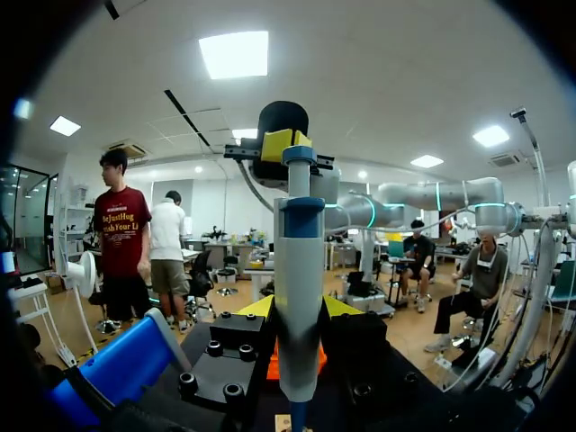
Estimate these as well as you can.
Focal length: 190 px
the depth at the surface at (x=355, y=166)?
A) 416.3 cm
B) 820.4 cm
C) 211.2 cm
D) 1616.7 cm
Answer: A
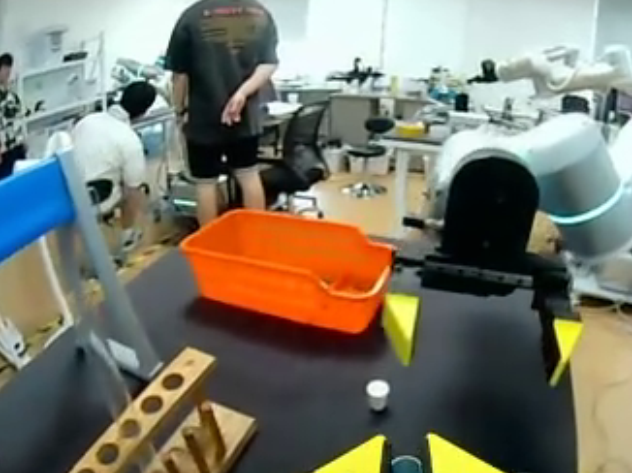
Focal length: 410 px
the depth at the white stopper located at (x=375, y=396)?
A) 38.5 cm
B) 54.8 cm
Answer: A
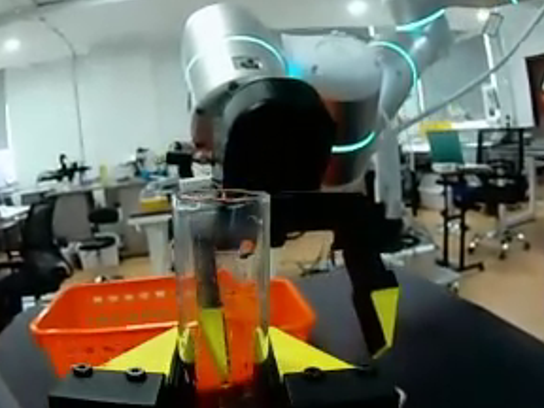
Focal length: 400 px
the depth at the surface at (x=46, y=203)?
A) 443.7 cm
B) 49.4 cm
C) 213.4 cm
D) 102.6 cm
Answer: C
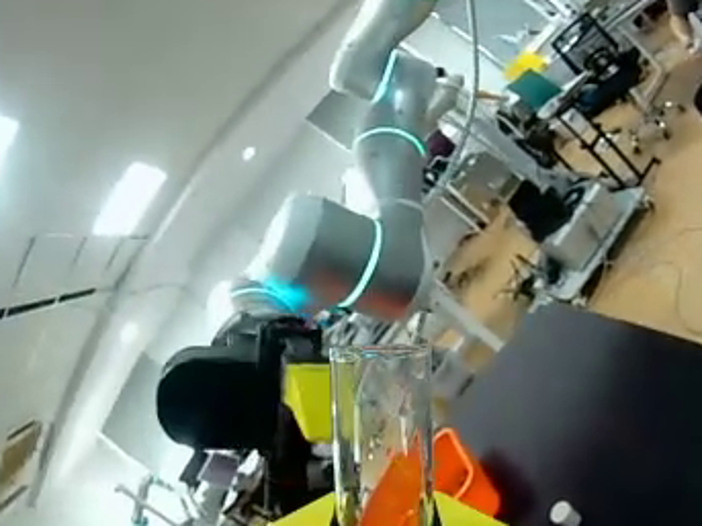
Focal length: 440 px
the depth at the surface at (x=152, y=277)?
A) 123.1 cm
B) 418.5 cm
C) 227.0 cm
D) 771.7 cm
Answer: B
